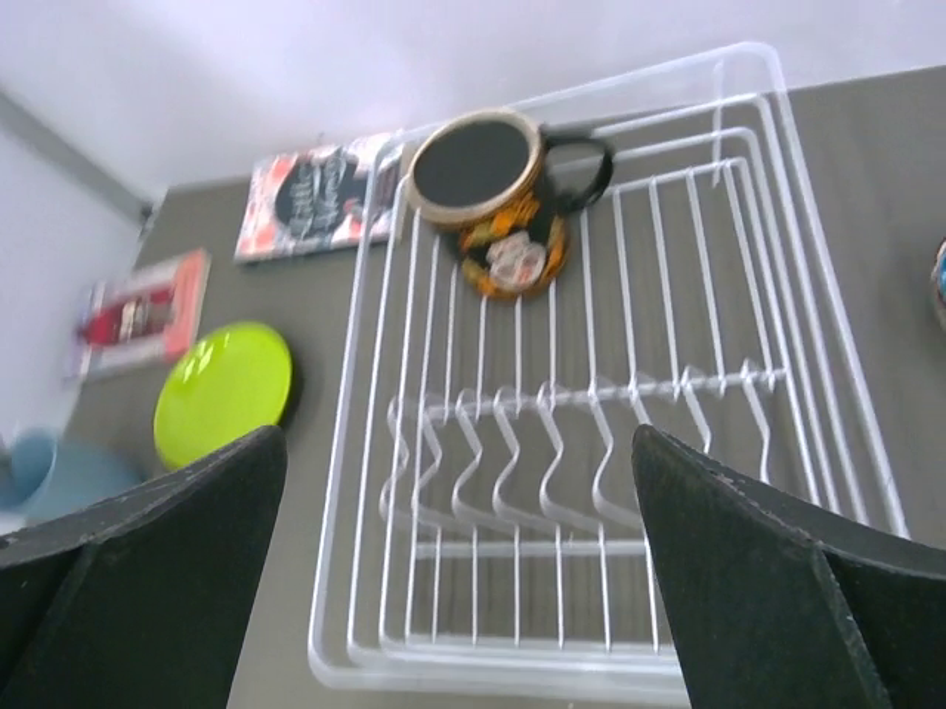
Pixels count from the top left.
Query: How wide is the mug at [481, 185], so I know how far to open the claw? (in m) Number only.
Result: 0.133
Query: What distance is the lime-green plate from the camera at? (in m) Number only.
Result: 0.566
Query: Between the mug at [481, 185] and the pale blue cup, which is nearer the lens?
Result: mug
